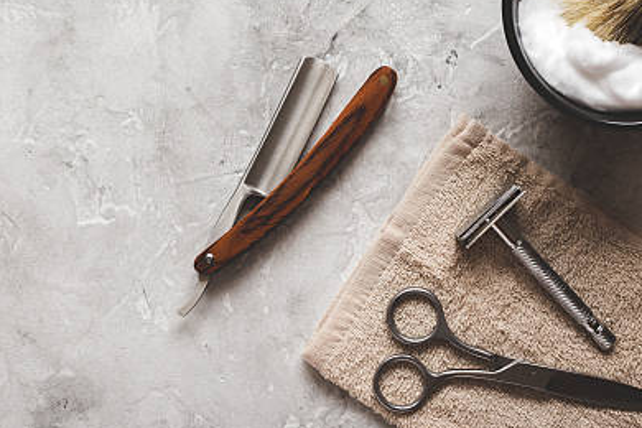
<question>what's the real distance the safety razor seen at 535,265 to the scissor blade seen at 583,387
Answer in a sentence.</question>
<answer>The safety razor seen at 535,265 and the scissor blade seen at 583,387 sit about 6.8 cm from each other.</answer>
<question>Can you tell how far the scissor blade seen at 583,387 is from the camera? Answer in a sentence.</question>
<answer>Looking through the camera, the scissor blade seen at 583,387 is about 63.8 cm away.</answer>
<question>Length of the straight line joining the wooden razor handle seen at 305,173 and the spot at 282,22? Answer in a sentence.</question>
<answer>Measured point to point, the wooden razor handle seen at 305,173 and the spot at 282,22 are 8.5 cm apart.</answer>
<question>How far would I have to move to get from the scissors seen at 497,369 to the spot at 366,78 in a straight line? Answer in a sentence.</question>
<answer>The vector from the scissors seen at 497,369 to the spot at 366,78 has a length of 16.9 cm.</answer>
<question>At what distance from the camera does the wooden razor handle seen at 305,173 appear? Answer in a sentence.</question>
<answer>The estimated depth of the wooden razor handle seen at 305,173 from the camera is 65.0 cm.</answer>
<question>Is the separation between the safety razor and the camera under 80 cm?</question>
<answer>yes</answer>
